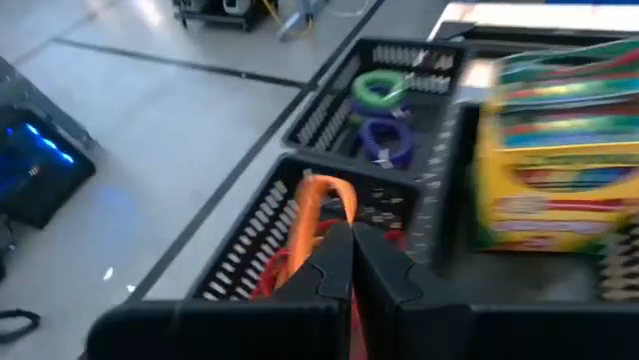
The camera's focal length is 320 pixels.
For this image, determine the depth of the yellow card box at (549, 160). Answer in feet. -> 0.5 ft
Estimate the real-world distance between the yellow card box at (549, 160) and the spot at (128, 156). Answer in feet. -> 7.6 ft
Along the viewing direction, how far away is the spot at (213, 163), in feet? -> 5.9 ft
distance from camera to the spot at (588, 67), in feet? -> 0.5 ft
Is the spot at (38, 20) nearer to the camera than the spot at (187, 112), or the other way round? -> the spot at (187, 112)
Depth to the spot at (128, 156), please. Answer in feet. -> 6.7 ft
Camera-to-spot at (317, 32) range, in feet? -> 8.0 ft
